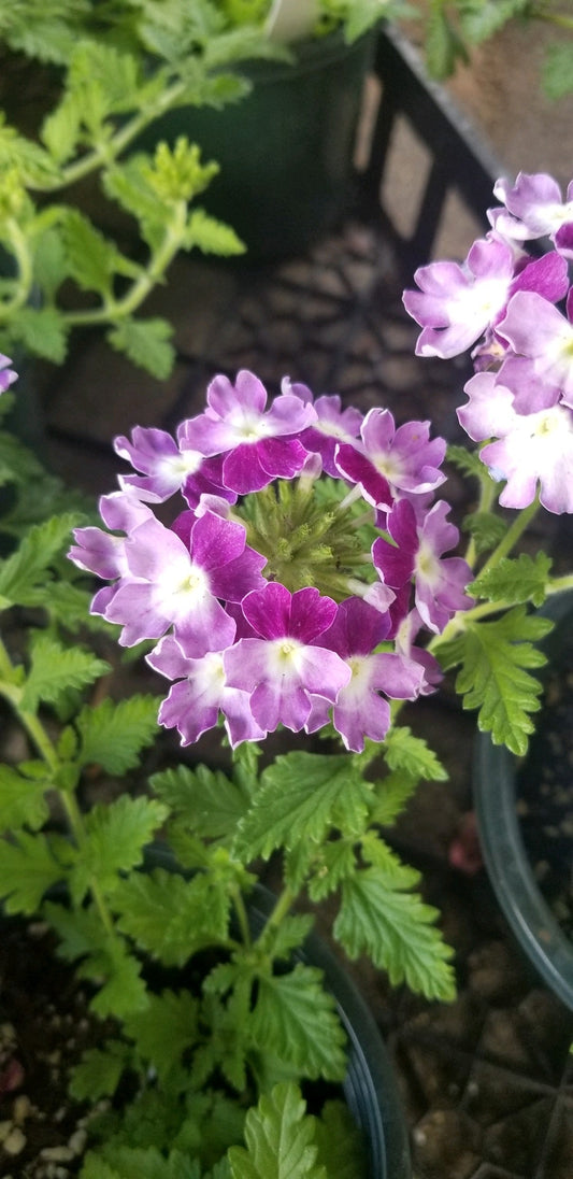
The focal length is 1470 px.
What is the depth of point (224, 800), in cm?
29.6
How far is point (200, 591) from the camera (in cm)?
23.7
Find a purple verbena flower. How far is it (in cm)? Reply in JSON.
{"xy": [184, 582], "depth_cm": 23.8}
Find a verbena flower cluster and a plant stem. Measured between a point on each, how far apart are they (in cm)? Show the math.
Verbena flower cluster: pixel (280, 562), depth ≈ 25.0 cm
Plant stem: pixel (142, 282), depth ≈ 38.9 cm
Offset across the image ≈ 8.5 cm
Depth offset = 38.9 - 25.0 = 13.9 cm
Straight-line distance = √(offset across the image² + depth offset²) = √(8.5² + 13.9²) = 16.3 cm
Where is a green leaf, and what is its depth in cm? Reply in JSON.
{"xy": [500, 673], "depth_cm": 26.4}
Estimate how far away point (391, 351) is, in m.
0.476
